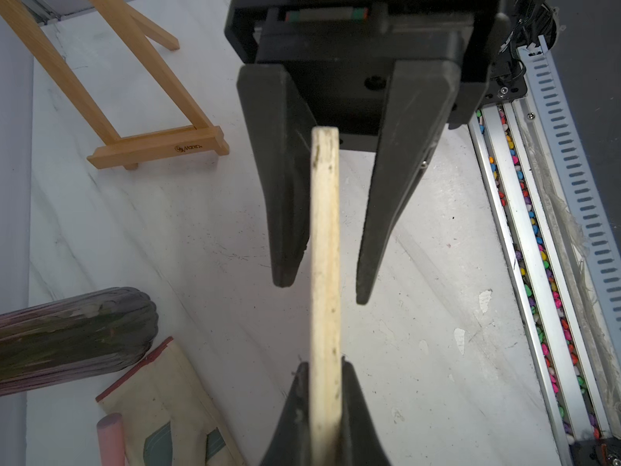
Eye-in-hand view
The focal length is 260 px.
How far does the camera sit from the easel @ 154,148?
About 37.7cm.
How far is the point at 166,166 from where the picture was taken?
About 43.6cm.
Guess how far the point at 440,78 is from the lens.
About 7.5cm.
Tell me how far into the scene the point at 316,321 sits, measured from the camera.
About 7.2cm.
